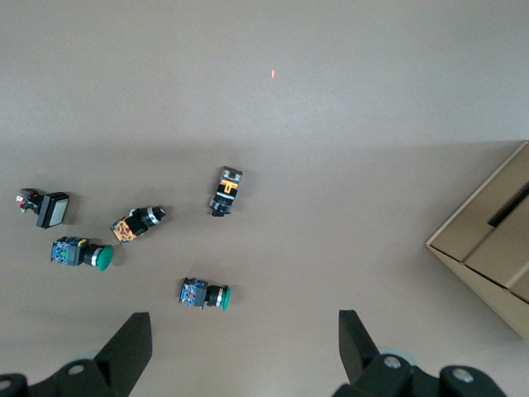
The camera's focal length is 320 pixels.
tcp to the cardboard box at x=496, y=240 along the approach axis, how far Roughly 28.4 cm
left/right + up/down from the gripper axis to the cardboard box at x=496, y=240 Right: 34.2 cm and down: 3.1 cm
